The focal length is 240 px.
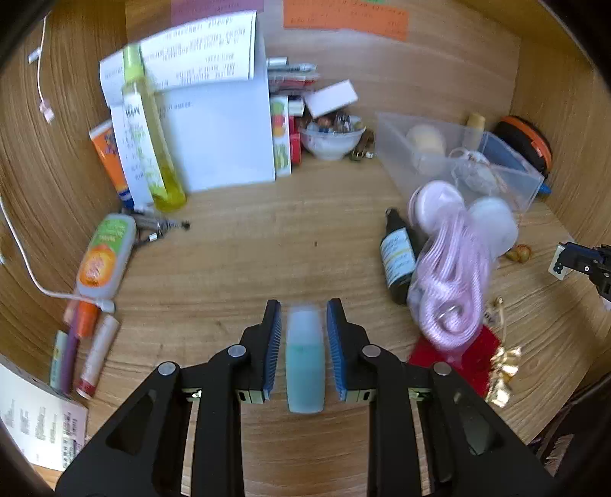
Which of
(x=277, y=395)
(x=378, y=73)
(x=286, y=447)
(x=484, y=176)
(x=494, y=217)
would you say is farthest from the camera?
(x=378, y=73)

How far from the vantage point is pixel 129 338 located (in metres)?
0.149

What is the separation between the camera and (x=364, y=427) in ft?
0.371

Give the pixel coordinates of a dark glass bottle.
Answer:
(397, 257)

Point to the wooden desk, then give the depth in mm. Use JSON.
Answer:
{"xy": [248, 260], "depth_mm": 209}

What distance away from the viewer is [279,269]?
202 millimetres

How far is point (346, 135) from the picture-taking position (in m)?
0.288

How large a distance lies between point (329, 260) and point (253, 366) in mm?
144

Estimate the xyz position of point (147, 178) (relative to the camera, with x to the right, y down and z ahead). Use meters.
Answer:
(-0.190, -0.083, 0.227)

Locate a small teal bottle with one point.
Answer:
(305, 361)

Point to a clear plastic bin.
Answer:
(427, 152)

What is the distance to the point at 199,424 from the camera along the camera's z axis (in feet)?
0.147

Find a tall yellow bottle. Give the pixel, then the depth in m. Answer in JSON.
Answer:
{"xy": [152, 133], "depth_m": 0.192}

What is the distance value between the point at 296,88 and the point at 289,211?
15.2 cm

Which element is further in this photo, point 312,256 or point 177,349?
point 312,256

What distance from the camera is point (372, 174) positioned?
314mm

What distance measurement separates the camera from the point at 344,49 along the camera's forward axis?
271 millimetres

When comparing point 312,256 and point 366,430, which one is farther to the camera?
point 312,256

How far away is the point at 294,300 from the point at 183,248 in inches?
5.17

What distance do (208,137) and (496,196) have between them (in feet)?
1.279

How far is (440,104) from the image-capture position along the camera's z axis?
0.342 meters

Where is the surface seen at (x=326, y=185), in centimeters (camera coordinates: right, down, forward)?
(2.6, -8.0, 29.3)
